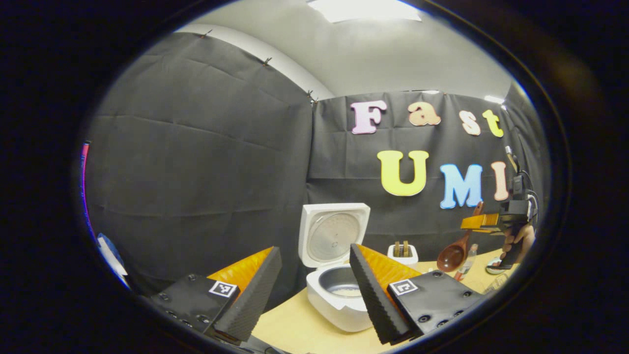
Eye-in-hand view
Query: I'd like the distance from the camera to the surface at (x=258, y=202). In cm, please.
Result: 82.2cm
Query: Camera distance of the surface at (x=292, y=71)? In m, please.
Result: 1.988m
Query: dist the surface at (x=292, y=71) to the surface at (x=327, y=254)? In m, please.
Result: 2.756m
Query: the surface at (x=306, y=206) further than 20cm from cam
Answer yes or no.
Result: yes
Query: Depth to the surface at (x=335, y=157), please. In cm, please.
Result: 115.5cm
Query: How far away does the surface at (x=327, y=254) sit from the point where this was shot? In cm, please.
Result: 49.9cm
